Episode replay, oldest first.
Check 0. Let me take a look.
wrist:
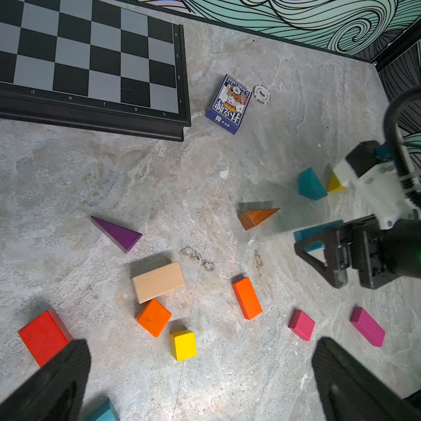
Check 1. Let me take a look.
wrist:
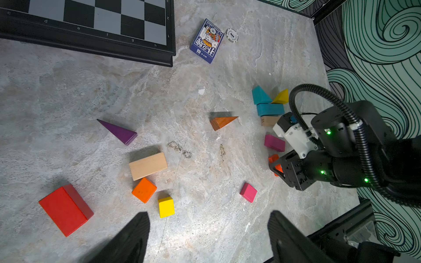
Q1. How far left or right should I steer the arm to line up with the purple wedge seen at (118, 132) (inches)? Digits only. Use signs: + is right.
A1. -5.8

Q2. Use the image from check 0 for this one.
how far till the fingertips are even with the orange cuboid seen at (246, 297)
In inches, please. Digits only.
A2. 7.3

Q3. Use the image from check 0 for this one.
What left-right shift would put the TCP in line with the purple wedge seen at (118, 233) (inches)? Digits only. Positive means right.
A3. -3.7

